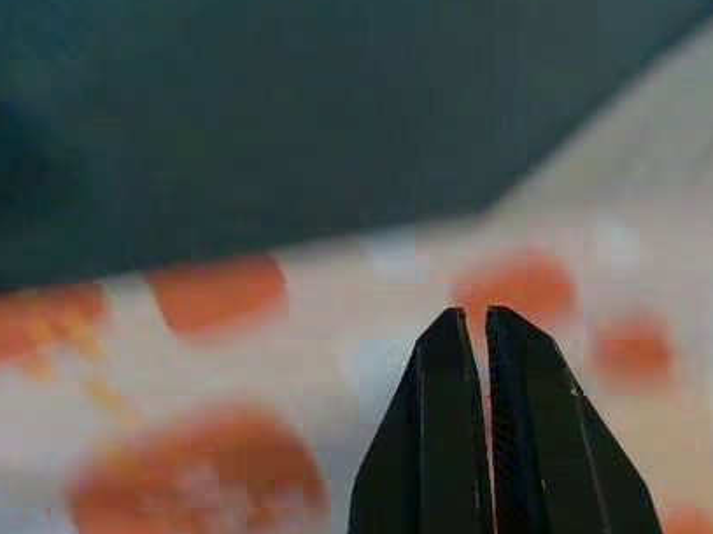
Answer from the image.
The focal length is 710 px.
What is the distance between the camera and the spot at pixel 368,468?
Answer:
78 millimetres
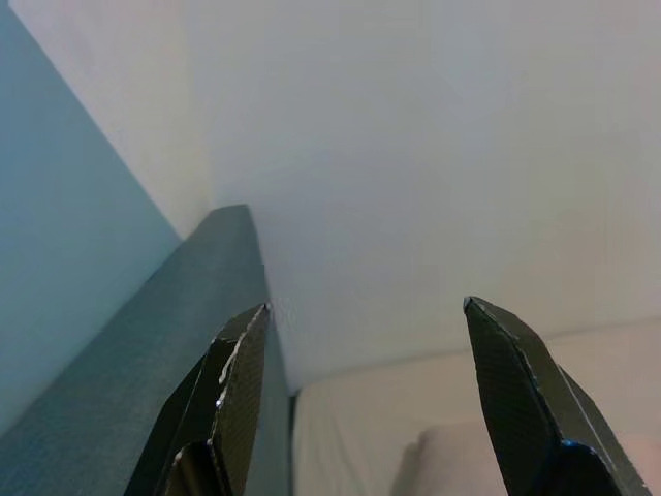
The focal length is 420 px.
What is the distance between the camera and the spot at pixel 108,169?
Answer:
447 millimetres
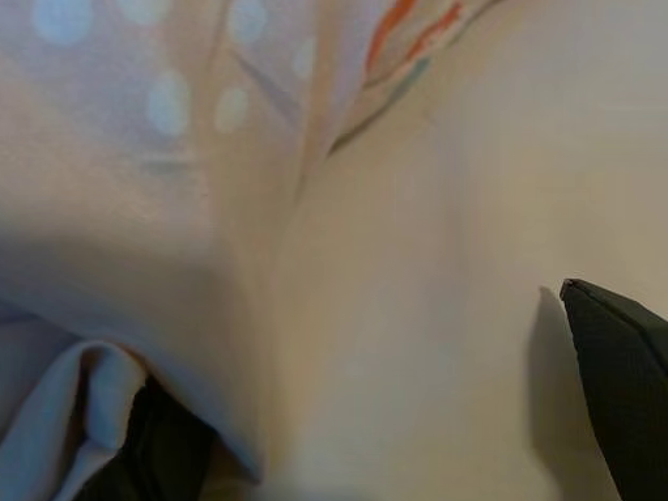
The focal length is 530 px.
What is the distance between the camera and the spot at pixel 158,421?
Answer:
66 millimetres
